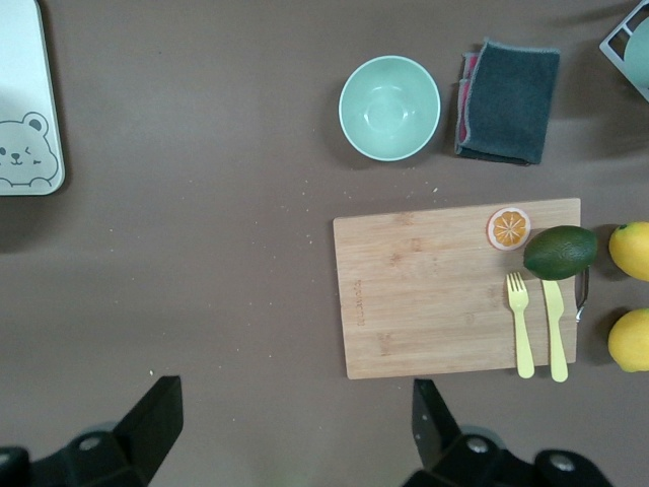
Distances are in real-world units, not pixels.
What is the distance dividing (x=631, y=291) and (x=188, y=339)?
64.4 centimetres

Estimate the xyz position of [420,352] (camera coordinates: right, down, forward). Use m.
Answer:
(0.134, 0.154, 0.563)

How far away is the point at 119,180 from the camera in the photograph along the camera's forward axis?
1.796 feet

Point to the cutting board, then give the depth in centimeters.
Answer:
[456, 290], 54.3 centimeters

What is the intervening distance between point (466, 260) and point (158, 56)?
494 mm

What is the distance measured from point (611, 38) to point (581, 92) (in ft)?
0.226

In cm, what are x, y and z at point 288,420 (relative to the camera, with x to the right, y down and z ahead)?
(-6.0, 27.3, 60.9)

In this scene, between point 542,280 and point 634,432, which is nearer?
point 542,280

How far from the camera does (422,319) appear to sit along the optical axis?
0.553 metres

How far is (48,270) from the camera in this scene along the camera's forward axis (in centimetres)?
57.5

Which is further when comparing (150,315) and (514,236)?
(150,315)

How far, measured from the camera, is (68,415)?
622 millimetres

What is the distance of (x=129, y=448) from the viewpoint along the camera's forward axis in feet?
0.368

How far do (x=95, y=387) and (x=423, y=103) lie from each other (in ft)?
2.088

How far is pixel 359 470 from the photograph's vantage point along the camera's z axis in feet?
2.040

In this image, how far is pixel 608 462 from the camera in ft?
1.965

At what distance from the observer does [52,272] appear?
576 millimetres
